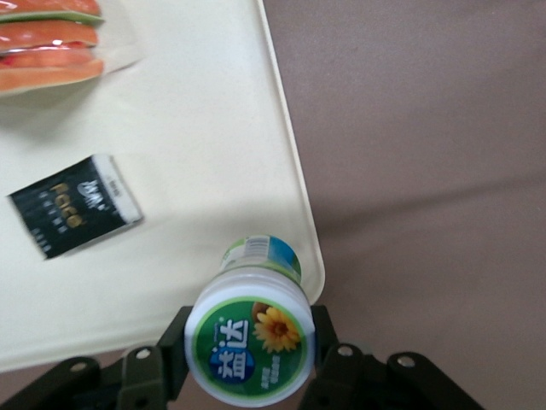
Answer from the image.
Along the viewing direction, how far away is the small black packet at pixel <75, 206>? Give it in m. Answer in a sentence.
From where the picture was taken, the small black packet at pixel <75, 206> is about 0.227 m away.

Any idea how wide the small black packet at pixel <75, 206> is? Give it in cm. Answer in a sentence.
In reality, the small black packet at pixel <75, 206> is 7.3 cm wide.

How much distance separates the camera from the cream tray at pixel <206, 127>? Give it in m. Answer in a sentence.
In this image, the depth of the cream tray at pixel <206, 127> is roughly 0.239 m.

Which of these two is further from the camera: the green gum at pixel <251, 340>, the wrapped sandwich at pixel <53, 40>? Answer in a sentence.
Ranking the green gum at pixel <251, 340> and the wrapped sandwich at pixel <53, 40> by depth, the farther comes out as the wrapped sandwich.

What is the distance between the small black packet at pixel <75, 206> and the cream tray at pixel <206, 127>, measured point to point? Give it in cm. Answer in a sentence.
The distance separating the small black packet at pixel <75, 206> and the cream tray at pixel <206, 127> is roughly 10.6 cm.

